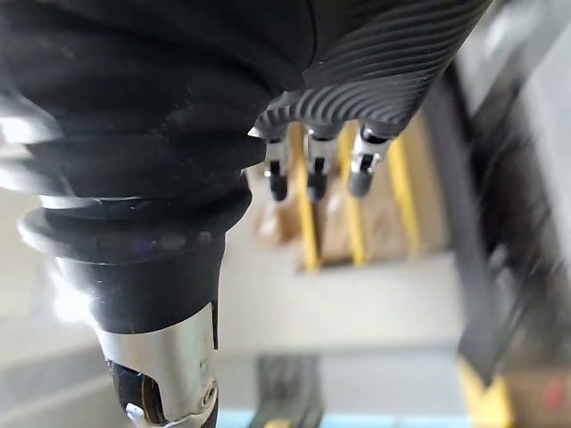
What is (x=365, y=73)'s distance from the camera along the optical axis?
0.255 feet

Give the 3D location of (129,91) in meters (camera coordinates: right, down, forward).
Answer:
(-0.025, -0.023, 0.046)

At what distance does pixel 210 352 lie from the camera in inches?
3.85

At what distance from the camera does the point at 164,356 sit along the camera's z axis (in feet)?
0.283

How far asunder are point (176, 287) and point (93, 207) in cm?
3.1

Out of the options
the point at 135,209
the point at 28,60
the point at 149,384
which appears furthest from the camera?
the point at 149,384

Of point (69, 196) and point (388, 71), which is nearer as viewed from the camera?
point (69, 196)

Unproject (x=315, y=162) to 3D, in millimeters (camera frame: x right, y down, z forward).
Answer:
(23, -40, 171)

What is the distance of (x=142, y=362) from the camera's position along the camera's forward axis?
0.085m

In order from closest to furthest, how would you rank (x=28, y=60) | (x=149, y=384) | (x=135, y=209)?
(x=28, y=60) < (x=135, y=209) < (x=149, y=384)

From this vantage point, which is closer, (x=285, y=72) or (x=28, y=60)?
(x=28, y=60)

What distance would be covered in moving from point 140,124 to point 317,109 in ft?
0.212

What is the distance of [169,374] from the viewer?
88 mm

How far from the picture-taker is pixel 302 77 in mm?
72

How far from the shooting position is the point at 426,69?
7.8 centimetres

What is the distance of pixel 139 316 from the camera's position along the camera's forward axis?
7.9 centimetres

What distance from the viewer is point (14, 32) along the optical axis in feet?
0.127

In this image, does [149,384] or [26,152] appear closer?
[26,152]

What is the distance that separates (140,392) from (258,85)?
9.9 cm

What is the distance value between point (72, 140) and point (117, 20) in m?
0.022

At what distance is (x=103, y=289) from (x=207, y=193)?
3.8 centimetres

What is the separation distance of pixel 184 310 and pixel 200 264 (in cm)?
1.7

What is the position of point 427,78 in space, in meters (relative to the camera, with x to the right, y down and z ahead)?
(0.046, -0.046, 0.083)
